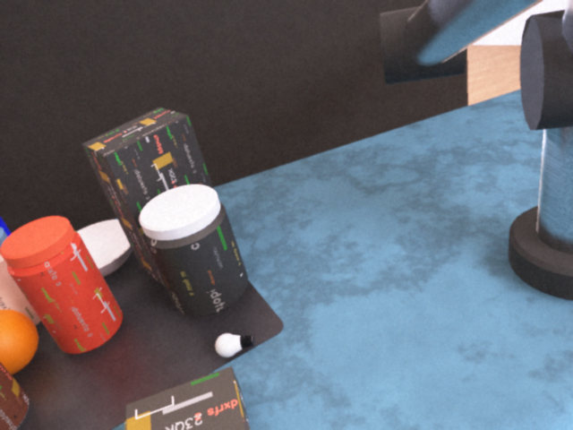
<question>Say the depth of the spot at (184,138).</question>
<answer>52.4 centimeters</answer>
<question>which of the jar @ (62,284) and the spot at (135,21) does the camera see from farther away</question>
<answer>The spot at (135,21)</answer>
<question>Could you figure out which of the bulb @ (233,344) and the spot at (47,97) is farther away?</question>
<answer>The spot at (47,97)</answer>
<question>Estimate depth: the spot at (413,20).</question>
<answer>53.3 centimeters</answer>
